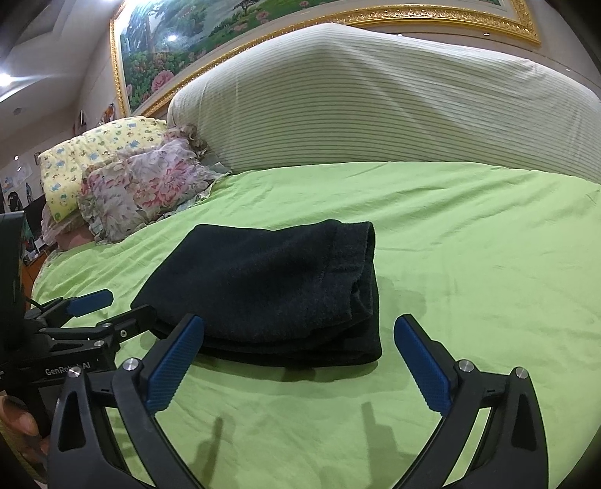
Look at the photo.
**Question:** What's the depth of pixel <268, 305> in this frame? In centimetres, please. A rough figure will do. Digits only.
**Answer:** 16

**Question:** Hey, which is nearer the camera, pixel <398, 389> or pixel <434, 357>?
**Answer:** pixel <434, 357>

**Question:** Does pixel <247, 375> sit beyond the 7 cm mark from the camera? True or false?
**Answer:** True.

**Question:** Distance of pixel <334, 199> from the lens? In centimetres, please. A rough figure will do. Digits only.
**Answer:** 37

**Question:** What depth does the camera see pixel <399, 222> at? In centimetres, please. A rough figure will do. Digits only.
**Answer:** 30

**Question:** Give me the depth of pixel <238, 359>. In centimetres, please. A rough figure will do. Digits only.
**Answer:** 19

